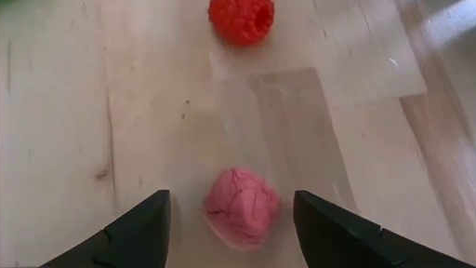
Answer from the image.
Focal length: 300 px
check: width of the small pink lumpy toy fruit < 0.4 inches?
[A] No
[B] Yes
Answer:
[A]
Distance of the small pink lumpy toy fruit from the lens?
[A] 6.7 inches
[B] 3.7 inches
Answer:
[B]
